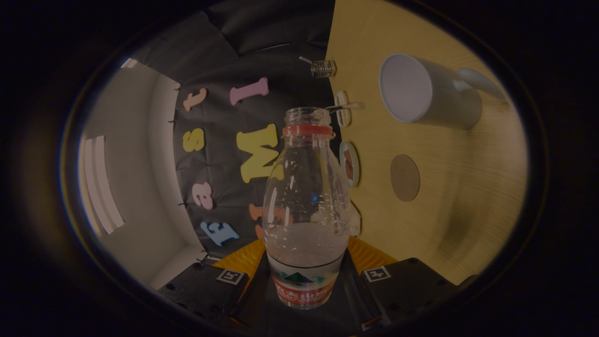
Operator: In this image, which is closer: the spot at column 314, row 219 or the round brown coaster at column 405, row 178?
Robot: That's the spot at column 314, row 219.
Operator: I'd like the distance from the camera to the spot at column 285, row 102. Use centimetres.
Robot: About 79.2 cm.
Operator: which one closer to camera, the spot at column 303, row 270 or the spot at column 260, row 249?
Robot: That's the spot at column 303, row 270.
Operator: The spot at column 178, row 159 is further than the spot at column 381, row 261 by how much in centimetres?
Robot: Looks like 93.7 cm.
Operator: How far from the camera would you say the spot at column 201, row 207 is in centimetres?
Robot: About 105.3 cm from the camera.
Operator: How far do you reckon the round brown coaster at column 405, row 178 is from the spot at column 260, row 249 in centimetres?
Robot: Around 26.2 cm.
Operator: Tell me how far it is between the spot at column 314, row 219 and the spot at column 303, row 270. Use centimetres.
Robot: roughly 4.4 cm
